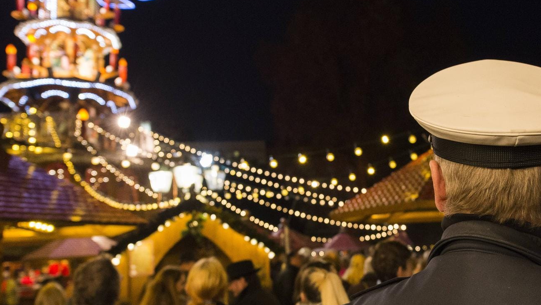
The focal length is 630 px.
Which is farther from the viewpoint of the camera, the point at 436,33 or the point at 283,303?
the point at 436,33

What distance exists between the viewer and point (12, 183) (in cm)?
685

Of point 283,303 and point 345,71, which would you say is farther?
point 345,71

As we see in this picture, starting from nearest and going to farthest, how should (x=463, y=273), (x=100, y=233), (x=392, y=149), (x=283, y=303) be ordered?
(x=463, y=273)
(x=100, y=233)
(x=283, y=303)
(x=392, y=149)

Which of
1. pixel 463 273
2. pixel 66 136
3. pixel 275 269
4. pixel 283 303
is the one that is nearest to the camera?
pixel 463 273

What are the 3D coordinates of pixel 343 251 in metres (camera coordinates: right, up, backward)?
(2.94, -3.96, -25.59)

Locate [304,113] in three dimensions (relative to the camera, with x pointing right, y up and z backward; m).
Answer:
(1.55, 1.76, -28.40)

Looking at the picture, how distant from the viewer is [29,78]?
3583 centimetres

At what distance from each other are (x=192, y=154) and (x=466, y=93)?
13.2 m

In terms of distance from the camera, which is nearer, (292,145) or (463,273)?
(463,273)

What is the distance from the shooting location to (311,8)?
28.6 m

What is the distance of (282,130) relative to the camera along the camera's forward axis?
1181 inches

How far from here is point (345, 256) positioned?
1896cm

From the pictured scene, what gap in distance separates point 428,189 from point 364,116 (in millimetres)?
19217

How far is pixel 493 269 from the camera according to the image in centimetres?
139

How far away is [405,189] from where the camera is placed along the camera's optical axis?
8414 mm

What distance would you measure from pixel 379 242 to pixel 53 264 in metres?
18.9

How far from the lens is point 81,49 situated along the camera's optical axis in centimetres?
3815

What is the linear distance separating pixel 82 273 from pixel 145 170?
97.0 ft

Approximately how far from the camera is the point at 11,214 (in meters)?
6.26

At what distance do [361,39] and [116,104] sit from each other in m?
18.2

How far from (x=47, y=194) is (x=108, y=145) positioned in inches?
1031

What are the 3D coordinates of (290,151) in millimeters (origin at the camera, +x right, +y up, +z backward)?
(927, 71, -29305)
